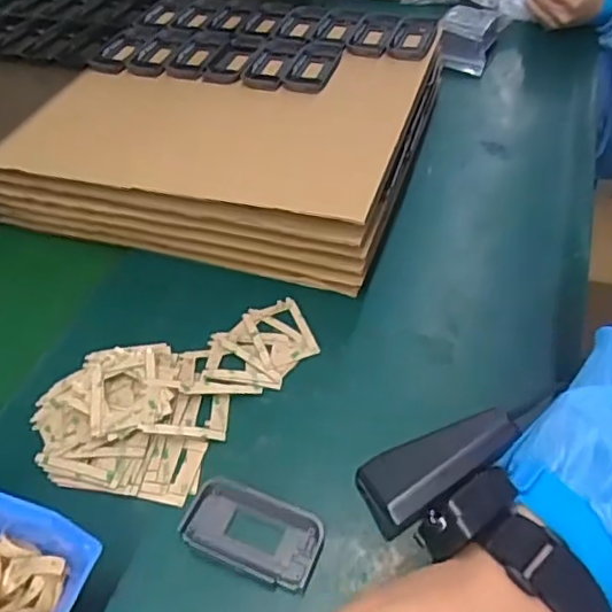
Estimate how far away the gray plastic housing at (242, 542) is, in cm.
35.5
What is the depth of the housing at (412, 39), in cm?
61.9
